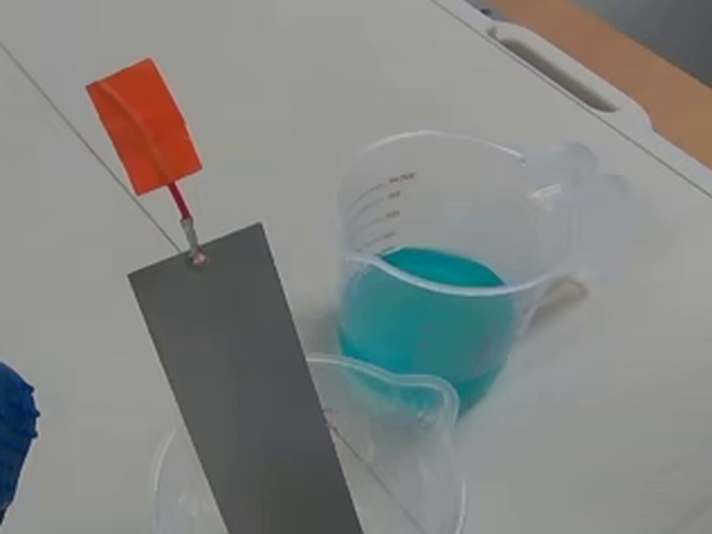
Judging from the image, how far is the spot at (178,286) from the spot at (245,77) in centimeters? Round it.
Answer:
30 cm.
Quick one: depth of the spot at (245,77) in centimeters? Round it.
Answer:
54 cm.
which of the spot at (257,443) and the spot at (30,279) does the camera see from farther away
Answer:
The spot at (30,279).
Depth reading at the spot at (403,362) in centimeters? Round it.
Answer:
37 cm.
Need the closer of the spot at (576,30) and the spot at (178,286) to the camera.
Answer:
The spot at (178,286).
